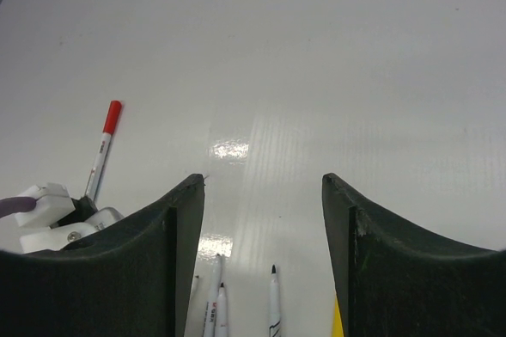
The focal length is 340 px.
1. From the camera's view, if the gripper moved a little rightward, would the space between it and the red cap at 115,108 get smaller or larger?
larger
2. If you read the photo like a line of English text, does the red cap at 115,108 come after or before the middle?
before
